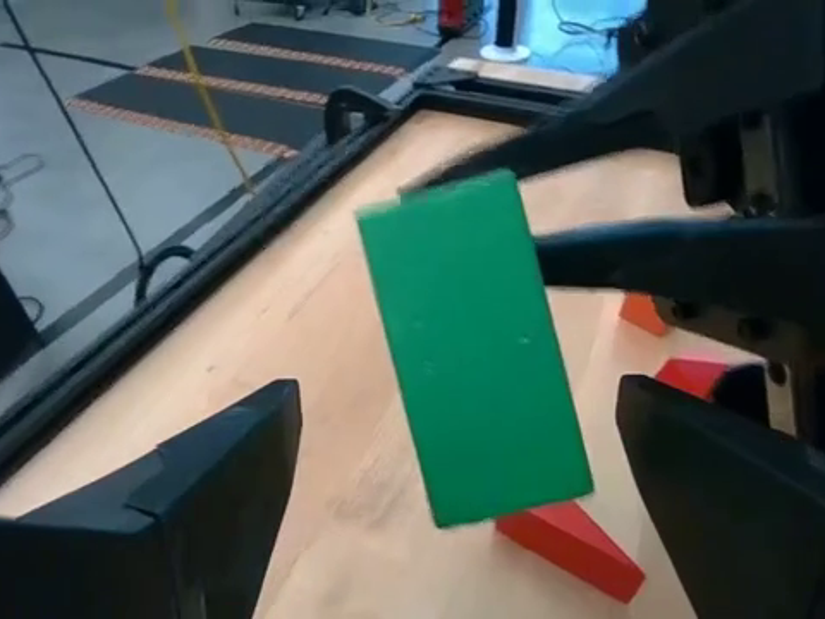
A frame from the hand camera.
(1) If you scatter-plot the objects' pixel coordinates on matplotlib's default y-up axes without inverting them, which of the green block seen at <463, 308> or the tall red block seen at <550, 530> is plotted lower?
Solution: the green block
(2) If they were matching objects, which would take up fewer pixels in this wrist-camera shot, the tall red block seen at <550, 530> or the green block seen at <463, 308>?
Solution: the tall red block
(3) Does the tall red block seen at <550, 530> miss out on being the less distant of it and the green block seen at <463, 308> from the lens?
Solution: yes
